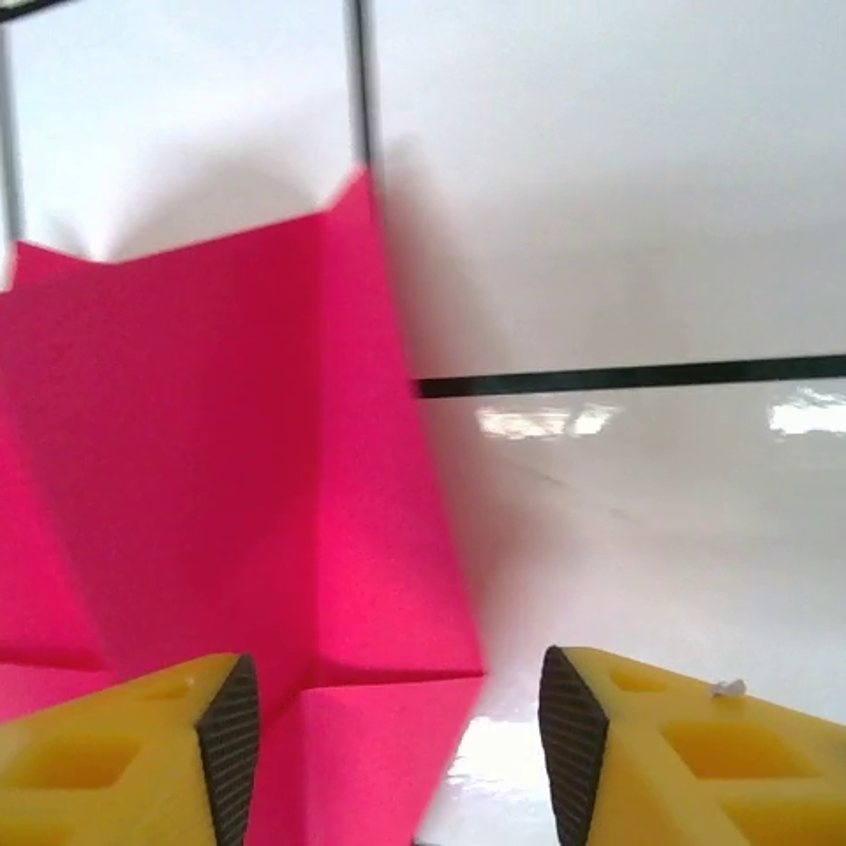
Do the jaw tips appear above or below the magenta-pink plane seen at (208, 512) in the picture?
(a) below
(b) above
(a)
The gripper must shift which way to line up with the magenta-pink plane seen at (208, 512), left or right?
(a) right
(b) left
(b)
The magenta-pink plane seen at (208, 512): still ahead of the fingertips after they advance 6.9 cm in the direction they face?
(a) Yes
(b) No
(b)
